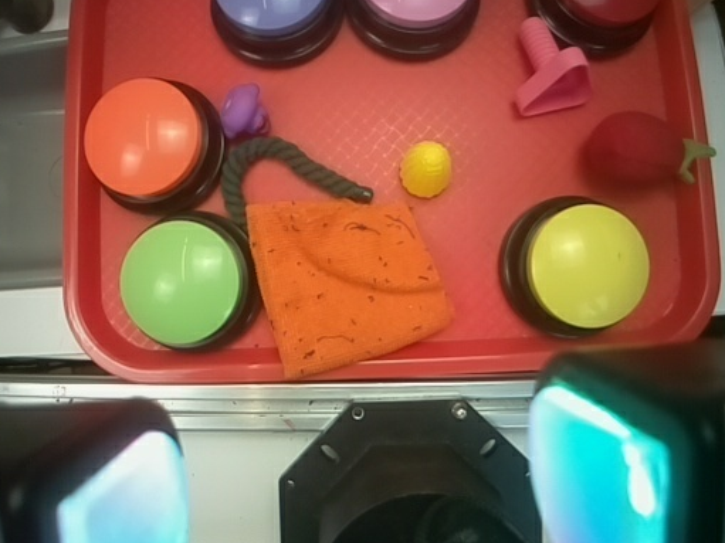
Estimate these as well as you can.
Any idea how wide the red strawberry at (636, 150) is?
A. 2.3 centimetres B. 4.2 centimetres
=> B.
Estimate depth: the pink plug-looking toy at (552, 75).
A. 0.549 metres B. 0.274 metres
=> B.
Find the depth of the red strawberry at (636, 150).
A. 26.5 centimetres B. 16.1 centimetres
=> A.
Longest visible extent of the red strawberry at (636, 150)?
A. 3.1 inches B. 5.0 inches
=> A.
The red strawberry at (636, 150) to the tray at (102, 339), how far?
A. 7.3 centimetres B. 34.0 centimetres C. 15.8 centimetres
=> B.
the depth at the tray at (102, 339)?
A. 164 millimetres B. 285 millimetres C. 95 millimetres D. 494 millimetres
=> B.
